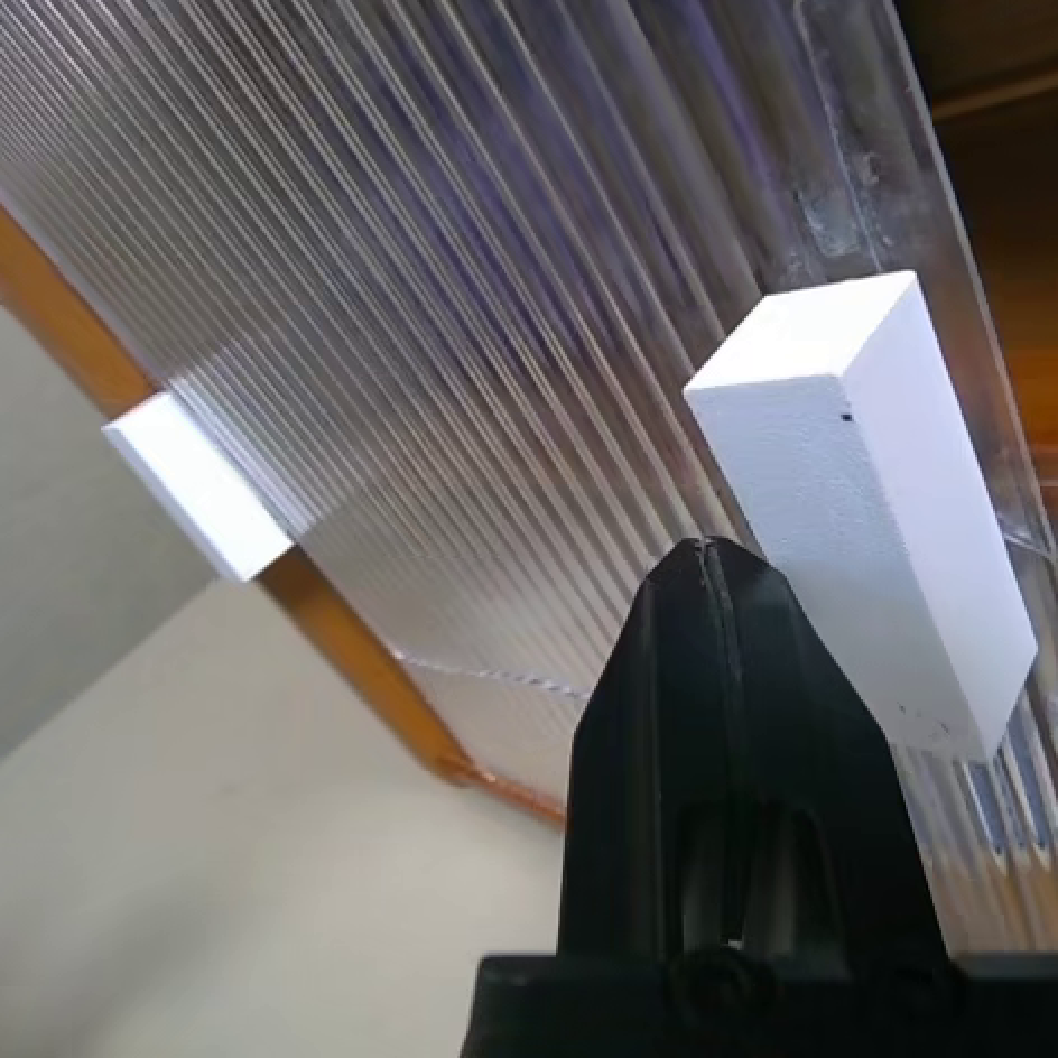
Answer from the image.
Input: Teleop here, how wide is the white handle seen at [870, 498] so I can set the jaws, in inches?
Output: 0.9
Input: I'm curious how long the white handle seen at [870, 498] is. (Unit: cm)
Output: 5.6
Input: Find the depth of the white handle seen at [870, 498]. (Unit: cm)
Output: 8.3
